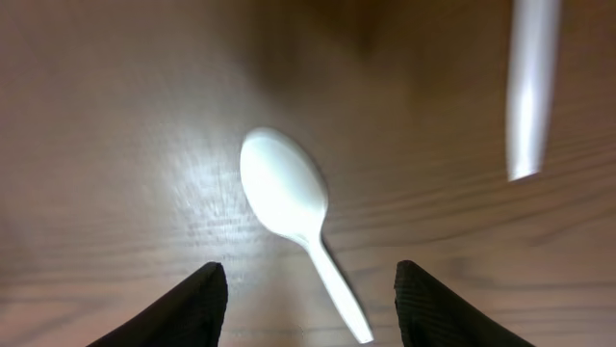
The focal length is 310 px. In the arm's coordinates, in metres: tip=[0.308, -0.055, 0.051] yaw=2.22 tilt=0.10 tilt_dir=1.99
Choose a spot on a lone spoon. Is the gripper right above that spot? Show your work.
Lone spoon: pixel (284, 188)
Spot straight below the gripper: (291, 179)
Error right in the image ≈ -0.004 m
Error up in the image ≈ -0.005 m
Image right, in the arm's axes = (cos(yaw), sin(yaw)) = (cos(2.22), sin(2.22)) = (-0.605, 0.797)
Image up, in the arm's axes = (-sin(yaw), cos(yaw)) = (-0.797, -0.605)
Move = error right × image right + error up × image up = -0.004 × (-0.605, 0.797) + (-0.005) × (-0.797, -0.605) = (0.006, 0.000) m
New position = tip + move = (0.308, -0.055) + (0.006, 0.000) = (0.314, -0.055) m
Length of the move = √(0.006² + 0.000²) = 0.006 m
Lined up (within 0.02 m)? 0.006 < 0.02, so yes
